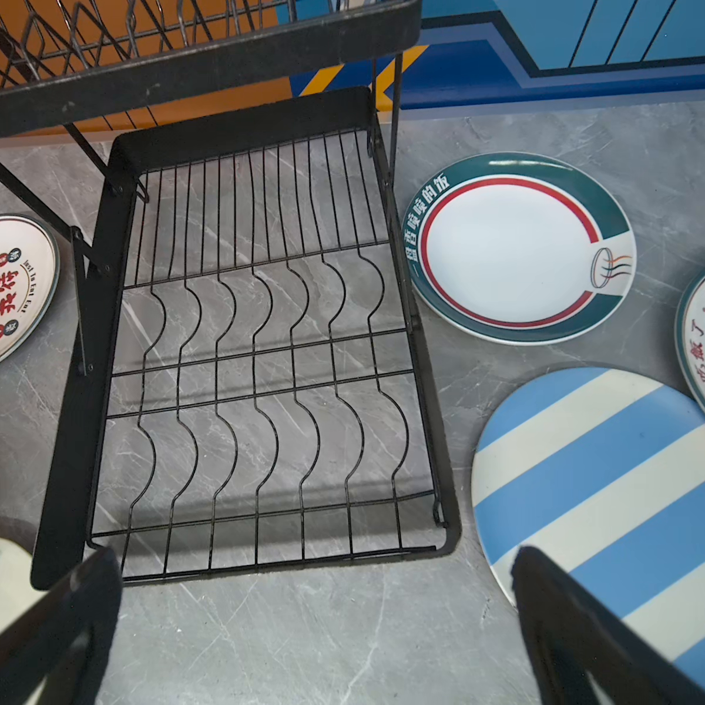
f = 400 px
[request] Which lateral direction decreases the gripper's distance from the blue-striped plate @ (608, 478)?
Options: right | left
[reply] right
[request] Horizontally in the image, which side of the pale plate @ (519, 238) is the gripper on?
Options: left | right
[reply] left
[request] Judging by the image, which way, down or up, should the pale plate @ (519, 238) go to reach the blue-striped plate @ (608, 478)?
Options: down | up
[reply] down
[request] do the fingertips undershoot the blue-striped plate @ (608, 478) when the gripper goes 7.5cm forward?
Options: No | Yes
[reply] Yes
